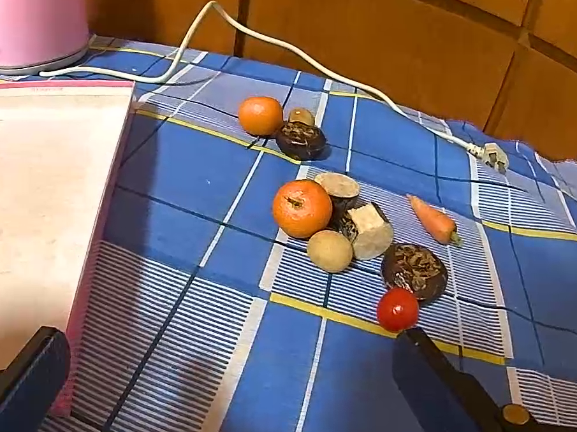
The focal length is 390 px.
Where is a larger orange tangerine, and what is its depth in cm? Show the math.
Position in the image: (301, 208)
Edge pixels: (276, 223), (327, 193)
Apparent span = sqrt((327 - 276)^2 + (223 - 193)^2) = 59 px
Physical span: about 3.8 cm
Depth = focal length * physical span / apparent span = 390 * 3.8 / 59 = 25.1 cm
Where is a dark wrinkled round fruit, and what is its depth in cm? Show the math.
Position in the image: (301, 139)
Edge pixels: (278, 131), (323, 149)
Apparent span = sqrt((323 - 278)^2 + (149 - 131)^2) = 48 px
Physical span: about 4.4 cm
Depth = focal length * physical span / apparent span = 390 * 4.4 / 48 = 35.8 cm
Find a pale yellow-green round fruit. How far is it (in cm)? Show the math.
Position in the image: (329, 250)
Edge pixels: (308, 240), (351, 262)
Apparent span = sqrt((351 - 308)^2 + (262 - 240)^2) = 48 px
Physical span: about 3.1 cm
Depth = focal length * physical span / apparent span = 390 * 3.1 / 48 = 25.2 cm
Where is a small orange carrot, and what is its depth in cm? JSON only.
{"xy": [433, 218], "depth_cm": 28.5}
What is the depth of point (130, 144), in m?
0.33
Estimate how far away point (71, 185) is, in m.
0.27
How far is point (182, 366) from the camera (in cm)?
18.0
